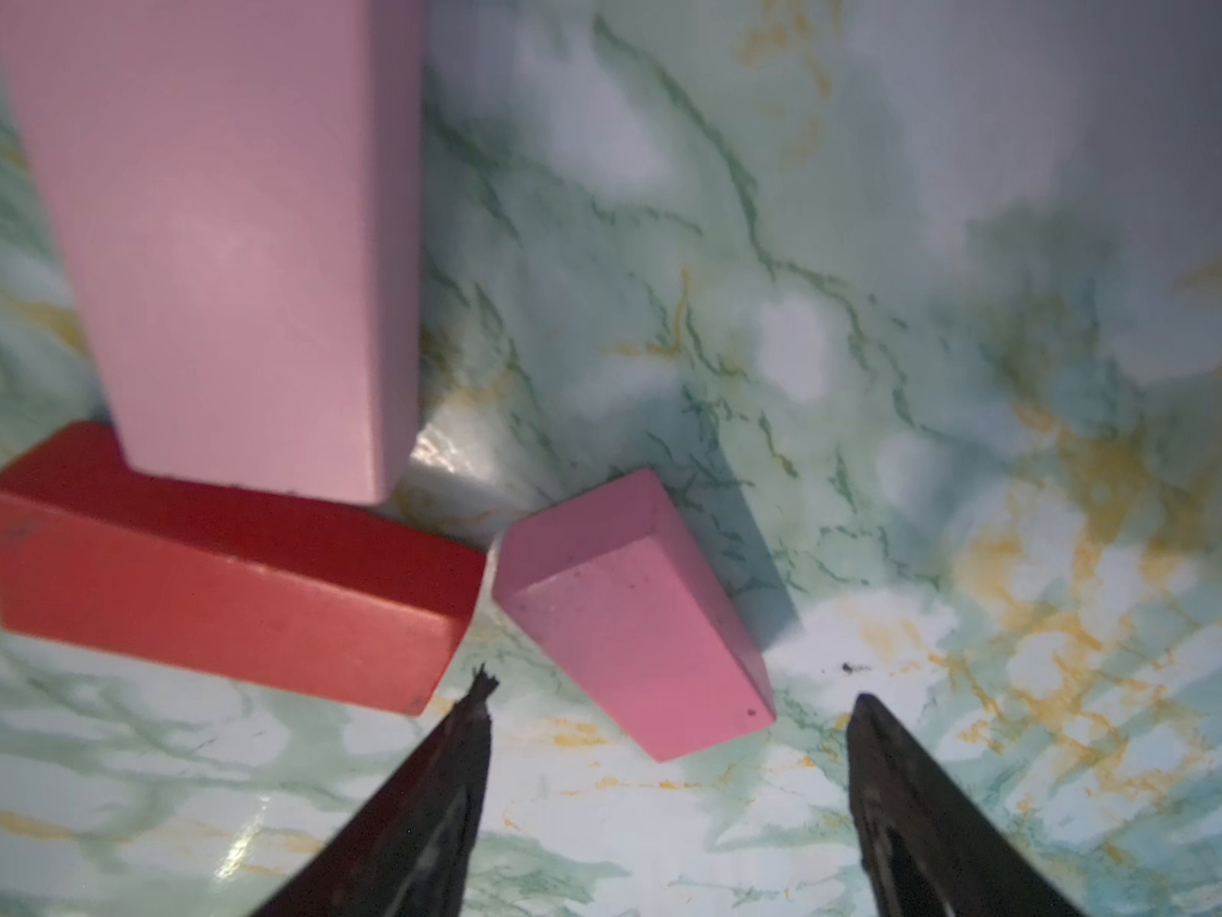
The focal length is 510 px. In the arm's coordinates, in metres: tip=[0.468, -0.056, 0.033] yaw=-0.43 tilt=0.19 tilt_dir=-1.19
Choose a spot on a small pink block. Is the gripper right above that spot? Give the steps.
Small pink block: pixel (633, 610)
Going straight down, the gripper lands at: (659, 707)
Offset right in the image: about -0.004 m
Offset up in the image: about 0.027 m
Image right, in the arm's axes = (cos(yaw), sin(yaw)) = (cos(-0.43), sin(-0.43)) = (0.909, -0.417)
Image up, in the arm's axes = (-sin(yaw), cos(yaw)) = (0.417, 0.909)
Move = offset right * image right + offset up * image up = -0.004 * (0.909, -0.417) + 0.027 * (0.417, 0.909) = (0.008, 0.026) m
Goal = tip + move = (0.468, -0.056) + (0.008, 0.026) = (0.476, -0.030) m
Length of the move = sqrt(0.008^2 + 0.026^2) = 0.027 m
Lined up (within 0.02 m)? 0.027 >= 0.02, so no
